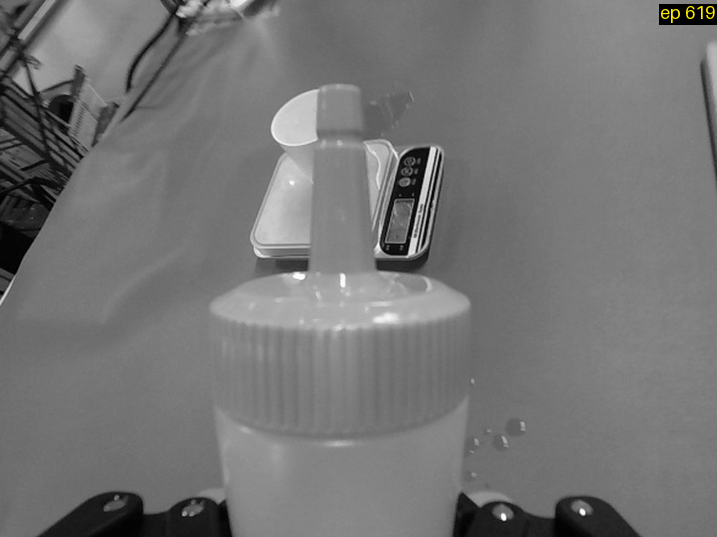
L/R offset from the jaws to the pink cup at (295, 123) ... Left: 7.9 cm
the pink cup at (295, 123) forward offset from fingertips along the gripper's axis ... 31.1 cm
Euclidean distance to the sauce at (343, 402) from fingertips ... 8.4 cm
